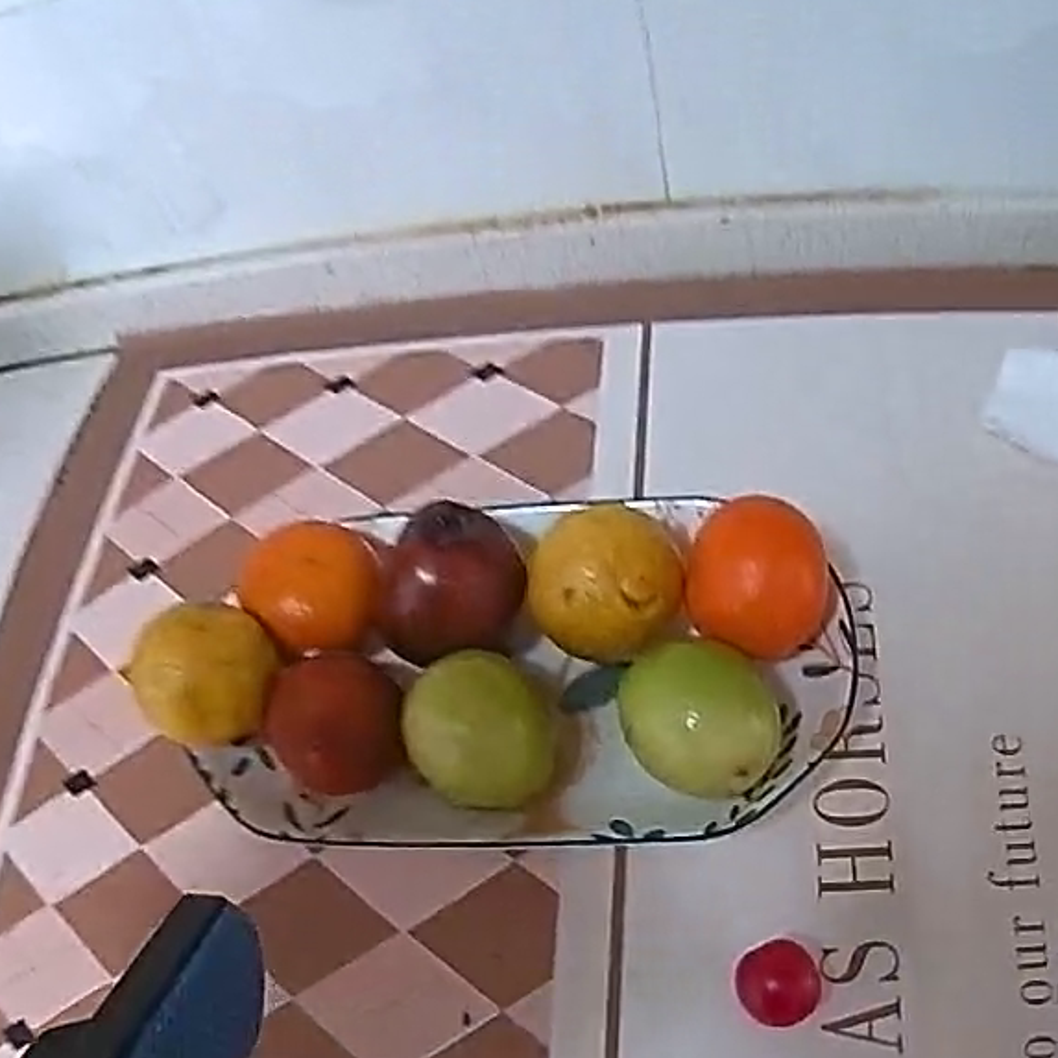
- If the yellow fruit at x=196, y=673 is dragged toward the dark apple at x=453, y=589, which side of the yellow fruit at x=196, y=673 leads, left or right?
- Right.
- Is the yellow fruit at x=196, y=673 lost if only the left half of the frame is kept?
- No.
